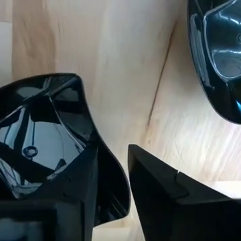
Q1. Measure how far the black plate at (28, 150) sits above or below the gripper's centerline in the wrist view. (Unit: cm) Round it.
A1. up by 1

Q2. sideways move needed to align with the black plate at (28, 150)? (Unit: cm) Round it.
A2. left by 4

